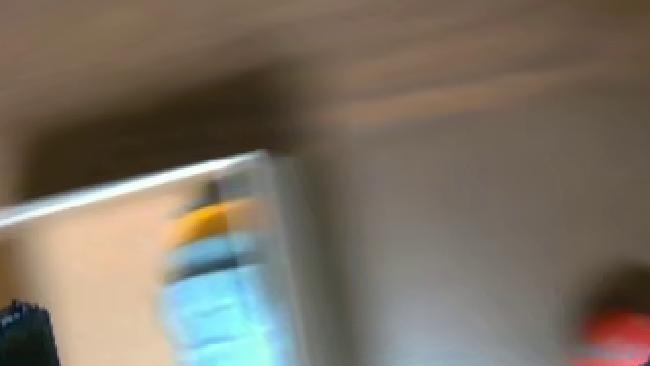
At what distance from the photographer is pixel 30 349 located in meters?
0.093

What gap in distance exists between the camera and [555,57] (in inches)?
13.64

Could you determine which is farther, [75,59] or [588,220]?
[75,59]

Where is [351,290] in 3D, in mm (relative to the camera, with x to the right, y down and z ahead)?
(15, 61, 368)

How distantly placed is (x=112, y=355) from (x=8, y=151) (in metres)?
0.143

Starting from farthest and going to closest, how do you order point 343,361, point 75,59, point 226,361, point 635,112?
1. point 75,59
2. point 343,361
3. point 635,112
4. point 226,361

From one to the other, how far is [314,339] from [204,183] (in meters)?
0.109

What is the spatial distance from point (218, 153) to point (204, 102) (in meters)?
0.032

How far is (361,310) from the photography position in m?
0.367

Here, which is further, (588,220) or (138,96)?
(138,96)

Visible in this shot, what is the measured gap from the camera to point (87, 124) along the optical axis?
395 millimetres

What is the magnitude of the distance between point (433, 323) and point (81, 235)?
217 mm

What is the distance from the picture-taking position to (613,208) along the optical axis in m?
0.342

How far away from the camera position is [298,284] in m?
0.369

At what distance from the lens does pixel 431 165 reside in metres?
0.359

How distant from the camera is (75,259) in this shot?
0.396 metres

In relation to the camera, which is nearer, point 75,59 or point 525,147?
point 525,147

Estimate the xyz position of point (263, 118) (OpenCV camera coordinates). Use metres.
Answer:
(-0.036, -0.039, 0.376)

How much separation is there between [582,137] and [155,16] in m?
0.262

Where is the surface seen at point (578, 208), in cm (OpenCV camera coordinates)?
(13.9, 1.4, 34.5)

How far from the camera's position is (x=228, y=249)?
0.312m

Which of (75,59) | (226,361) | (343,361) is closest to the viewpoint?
(226,361)

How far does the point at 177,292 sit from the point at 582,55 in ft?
0.812
